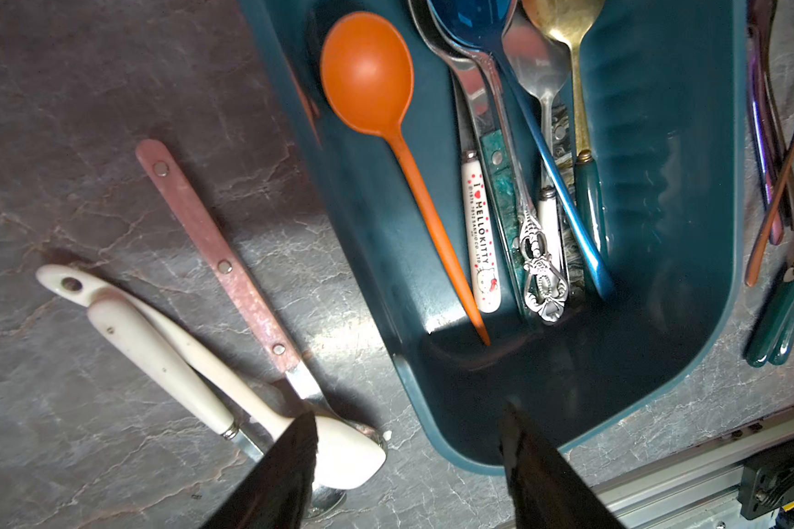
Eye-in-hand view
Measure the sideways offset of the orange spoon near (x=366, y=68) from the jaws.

The horizontal offset in the image from the tool tip to the orange spoon near (x=366, y=68) is 1.9 centimeters to the left.

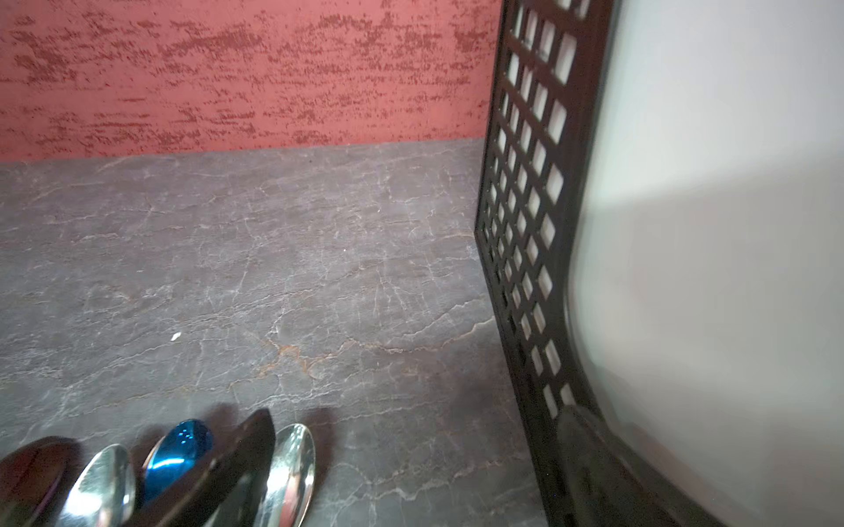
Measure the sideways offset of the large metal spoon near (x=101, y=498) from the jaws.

The horizontal offset in the image from the tool tip to the large metal spoon near (x=101, y=498) is 16.9 centimeters to the left.

